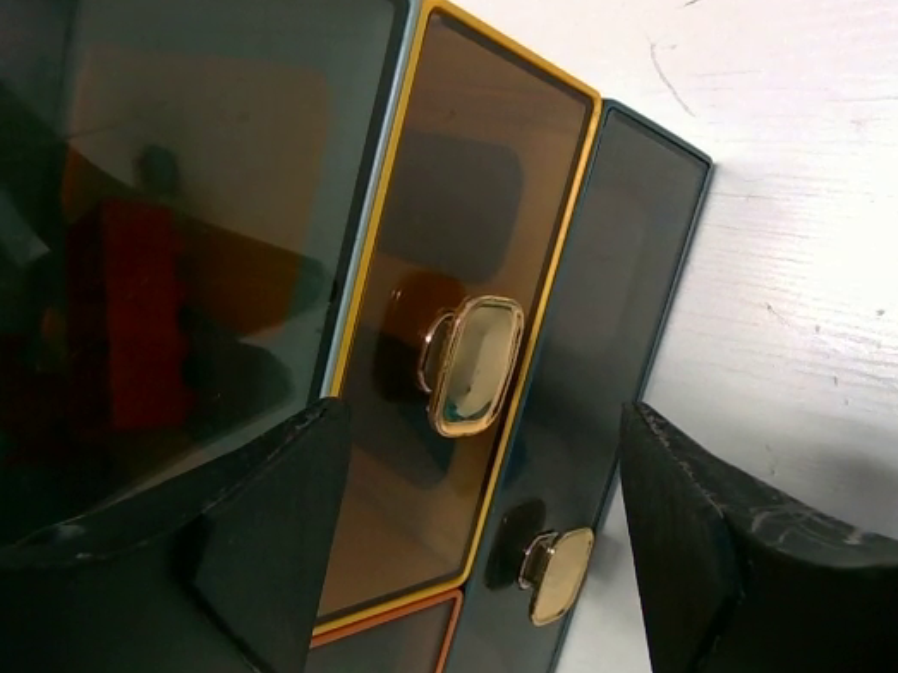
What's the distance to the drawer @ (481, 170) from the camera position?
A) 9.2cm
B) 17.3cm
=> B)
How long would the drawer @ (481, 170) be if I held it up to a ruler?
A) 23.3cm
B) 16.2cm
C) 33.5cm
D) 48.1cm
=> B)
